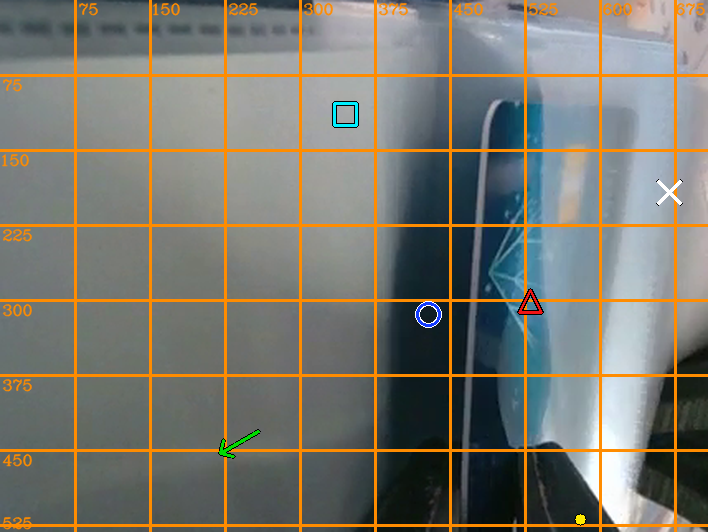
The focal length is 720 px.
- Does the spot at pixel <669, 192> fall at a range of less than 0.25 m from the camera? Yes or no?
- yes
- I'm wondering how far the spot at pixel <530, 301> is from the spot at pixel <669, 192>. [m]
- approximately 0.054 m
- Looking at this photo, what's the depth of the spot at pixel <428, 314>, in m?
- approximately 0.088 m
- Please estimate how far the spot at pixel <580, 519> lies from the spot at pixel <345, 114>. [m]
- approximately 0.045 m
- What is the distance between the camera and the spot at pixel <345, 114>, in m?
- approximately 0.069 m
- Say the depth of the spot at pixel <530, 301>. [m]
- approximately 0.088 m
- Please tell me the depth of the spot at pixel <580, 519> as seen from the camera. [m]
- approximately 0.068 m
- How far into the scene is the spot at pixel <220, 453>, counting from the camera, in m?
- approximately 0.067 m
